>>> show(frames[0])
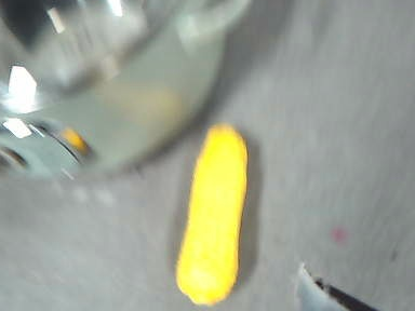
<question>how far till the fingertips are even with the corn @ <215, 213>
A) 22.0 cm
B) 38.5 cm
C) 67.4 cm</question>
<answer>A)</answer>
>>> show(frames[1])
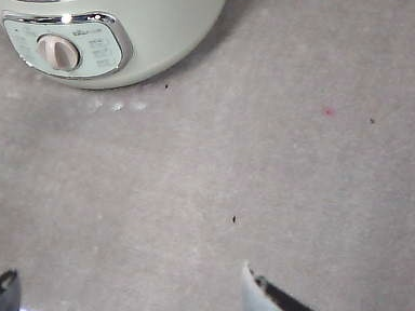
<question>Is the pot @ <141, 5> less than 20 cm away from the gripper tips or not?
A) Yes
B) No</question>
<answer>B)</answer>
